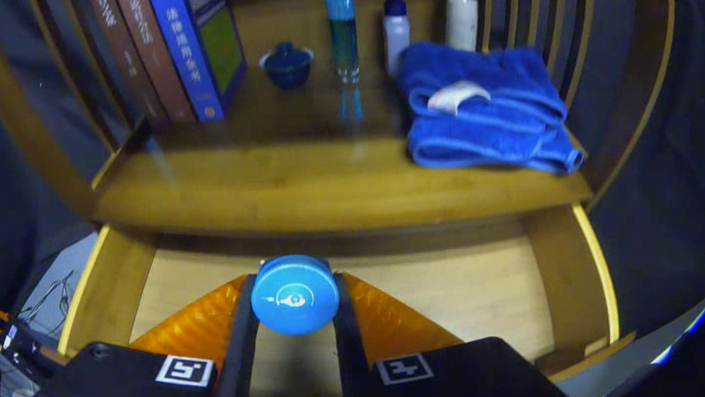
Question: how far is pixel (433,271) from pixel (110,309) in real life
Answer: About 0.365 m

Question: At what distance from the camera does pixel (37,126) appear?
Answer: About 0.179 m

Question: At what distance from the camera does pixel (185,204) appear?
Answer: About 0.279 m

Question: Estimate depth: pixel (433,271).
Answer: About 0.353 m

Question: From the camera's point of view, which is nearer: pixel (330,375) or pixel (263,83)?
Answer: Pixel (330,375)

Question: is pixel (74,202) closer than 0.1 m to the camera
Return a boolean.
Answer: False

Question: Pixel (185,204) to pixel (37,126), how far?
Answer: About 0.176 m

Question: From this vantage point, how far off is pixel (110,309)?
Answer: About 0.261 m

